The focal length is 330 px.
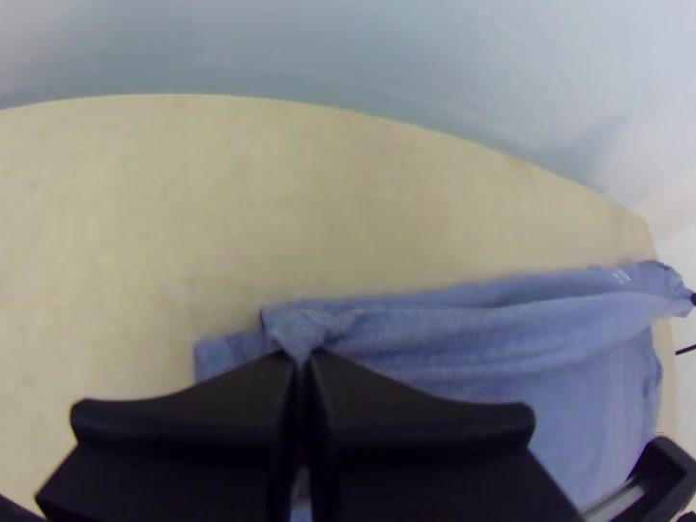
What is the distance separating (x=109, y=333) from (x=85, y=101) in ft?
0.57

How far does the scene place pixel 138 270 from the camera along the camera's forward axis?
148mm

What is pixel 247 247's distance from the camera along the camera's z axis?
0.18 meters

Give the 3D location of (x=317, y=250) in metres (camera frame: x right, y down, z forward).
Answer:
(-0.017, -0.006, 0.192)

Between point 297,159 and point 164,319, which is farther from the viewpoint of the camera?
point 297,159

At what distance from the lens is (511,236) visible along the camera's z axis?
27.0 cm

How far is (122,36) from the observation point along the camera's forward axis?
0.698 feet

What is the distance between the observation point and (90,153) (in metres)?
0.16

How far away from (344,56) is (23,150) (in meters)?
0.31

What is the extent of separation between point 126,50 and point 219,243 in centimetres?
25.8

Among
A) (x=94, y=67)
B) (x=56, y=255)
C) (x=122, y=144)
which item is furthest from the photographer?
(x=94, y=67)

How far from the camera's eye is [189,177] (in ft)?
0.58

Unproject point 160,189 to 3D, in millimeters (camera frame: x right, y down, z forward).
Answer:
(-107, -42, 168)

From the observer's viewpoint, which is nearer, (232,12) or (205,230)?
(205,230)

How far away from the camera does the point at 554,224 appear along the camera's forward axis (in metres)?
0.31

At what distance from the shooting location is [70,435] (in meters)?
0.10

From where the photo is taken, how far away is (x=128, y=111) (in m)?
0.18

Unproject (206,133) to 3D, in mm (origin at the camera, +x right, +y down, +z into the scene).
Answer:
(-90, -84, 192)

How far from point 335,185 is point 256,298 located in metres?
0.09

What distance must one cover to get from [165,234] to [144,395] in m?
0.09

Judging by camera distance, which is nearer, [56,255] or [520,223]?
[56,255]

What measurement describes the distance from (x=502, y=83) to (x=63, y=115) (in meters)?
0.48

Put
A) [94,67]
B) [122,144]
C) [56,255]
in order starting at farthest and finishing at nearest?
[94,67] > [122,144] > [56,255]
